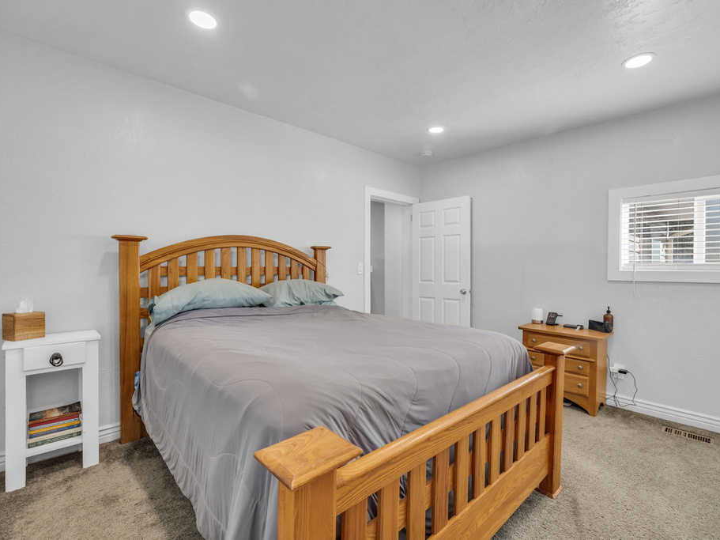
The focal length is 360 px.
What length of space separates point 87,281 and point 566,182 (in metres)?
3.87

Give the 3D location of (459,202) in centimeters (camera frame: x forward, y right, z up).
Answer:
(403, 112, 75)

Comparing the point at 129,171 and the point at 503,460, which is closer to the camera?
the point at 503,460

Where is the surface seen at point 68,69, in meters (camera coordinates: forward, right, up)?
(2.25, -1.77, 1.22)

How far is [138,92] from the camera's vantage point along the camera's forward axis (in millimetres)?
2505

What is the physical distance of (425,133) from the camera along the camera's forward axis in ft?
11.2

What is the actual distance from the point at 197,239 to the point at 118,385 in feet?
3.60

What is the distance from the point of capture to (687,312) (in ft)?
8.86

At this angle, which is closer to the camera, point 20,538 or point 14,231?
point 20,538

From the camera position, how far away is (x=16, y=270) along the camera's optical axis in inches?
82.7

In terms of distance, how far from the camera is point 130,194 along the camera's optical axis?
8.08 feet

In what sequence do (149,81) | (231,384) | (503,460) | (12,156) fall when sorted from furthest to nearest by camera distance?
(149,81) > (12,156) > (503,460) > (231,384)

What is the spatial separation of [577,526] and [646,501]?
490mm

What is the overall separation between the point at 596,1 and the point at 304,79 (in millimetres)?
1697

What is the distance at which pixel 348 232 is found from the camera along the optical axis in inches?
150

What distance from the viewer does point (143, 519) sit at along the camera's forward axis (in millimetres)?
1646

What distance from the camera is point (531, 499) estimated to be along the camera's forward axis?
1.77 meters

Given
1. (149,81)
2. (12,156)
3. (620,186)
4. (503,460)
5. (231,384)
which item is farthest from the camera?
(620,186)

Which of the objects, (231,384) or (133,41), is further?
(133,41)

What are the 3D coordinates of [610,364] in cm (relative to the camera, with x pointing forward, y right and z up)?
(308, 216, -81)

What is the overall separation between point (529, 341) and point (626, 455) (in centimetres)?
114

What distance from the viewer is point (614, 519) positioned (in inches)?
64.4

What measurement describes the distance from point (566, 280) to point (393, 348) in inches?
98.6
